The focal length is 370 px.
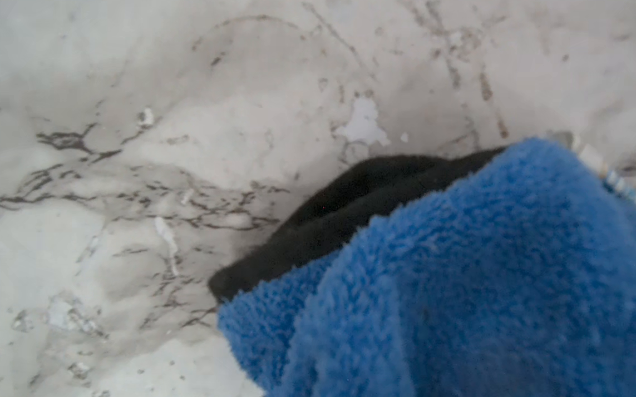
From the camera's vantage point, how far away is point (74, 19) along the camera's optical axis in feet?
0.365

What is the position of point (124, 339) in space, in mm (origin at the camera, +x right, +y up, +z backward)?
(-55, -39, -113)

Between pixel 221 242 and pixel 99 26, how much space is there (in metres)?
0.062

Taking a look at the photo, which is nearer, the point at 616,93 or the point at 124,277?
the point at 616,93

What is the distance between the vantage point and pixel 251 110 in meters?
0.103

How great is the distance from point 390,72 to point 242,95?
0.039 meters

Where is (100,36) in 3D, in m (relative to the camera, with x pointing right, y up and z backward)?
(-0.057, 0.040, -0.110)

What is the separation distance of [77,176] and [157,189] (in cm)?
2.4

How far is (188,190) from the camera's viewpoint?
0.107 m

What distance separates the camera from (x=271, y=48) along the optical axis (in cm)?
10.1

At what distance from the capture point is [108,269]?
113 millimetres

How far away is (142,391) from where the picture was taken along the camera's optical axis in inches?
4.44

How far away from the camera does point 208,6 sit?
0.340 feet

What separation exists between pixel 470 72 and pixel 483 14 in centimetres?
1.3

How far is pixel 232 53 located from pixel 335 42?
27 mm

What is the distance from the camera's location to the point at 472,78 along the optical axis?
3.58 inches

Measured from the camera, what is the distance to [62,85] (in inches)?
4.45

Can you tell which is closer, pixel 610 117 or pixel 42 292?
pixel 610 117

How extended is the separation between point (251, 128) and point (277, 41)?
22 mm

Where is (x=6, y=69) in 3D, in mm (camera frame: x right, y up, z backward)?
(-85, 32, -116)
